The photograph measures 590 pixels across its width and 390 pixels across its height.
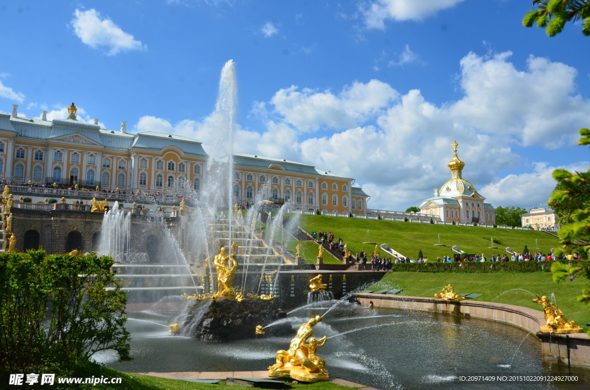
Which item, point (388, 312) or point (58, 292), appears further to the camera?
point (388, 312)

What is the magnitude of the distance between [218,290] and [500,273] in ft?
56.4

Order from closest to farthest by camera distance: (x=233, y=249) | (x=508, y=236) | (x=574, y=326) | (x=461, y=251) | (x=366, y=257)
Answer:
1. (x=574, y=326)
2. (x=233, y=249)
3. (x=366, y=257)
4. (x=461, y=251)
5. (x=508, y=236)

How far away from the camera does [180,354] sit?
41.6 feet

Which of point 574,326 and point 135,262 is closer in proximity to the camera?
point 574,326

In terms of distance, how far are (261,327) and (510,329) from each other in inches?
367

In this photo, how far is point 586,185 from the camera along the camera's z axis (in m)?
3.63

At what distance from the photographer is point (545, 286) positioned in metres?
19.9

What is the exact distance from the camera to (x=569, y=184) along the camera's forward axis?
351cm

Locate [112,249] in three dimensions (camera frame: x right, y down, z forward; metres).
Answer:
(-15.02, 4.47, 35.34)

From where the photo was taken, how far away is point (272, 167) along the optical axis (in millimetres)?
76625

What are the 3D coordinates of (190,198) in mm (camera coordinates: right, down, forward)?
(-14617, 523, 60156)

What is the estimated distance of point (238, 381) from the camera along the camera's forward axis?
8547 mm

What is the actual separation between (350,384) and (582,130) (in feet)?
20.5

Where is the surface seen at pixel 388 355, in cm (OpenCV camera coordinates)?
(273, 469, 1255)

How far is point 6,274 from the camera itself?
580 cm

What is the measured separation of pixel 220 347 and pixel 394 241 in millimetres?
35250

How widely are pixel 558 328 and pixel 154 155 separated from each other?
60.9 meters

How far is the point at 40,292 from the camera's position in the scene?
246 inches

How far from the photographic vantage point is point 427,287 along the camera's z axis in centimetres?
2575

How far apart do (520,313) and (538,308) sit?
3.87 feet

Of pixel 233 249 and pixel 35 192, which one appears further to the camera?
pixel 35 192

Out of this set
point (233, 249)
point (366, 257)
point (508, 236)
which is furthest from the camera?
point (508, 236)
